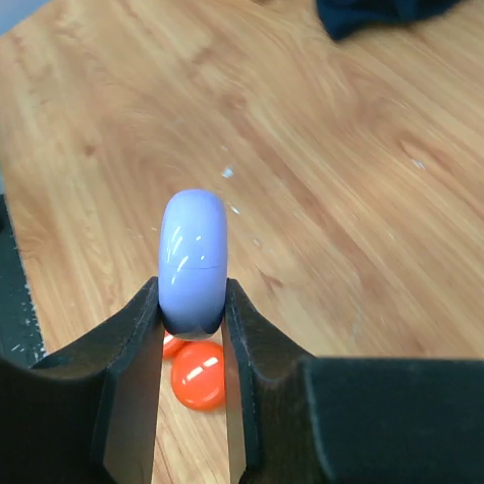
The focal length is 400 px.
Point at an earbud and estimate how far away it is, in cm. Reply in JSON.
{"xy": [193, 252], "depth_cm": 11.1}
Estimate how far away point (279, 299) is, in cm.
30.5
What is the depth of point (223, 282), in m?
0.11
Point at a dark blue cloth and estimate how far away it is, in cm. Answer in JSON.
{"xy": [344, 14], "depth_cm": 37.8}
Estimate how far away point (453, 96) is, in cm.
32.7
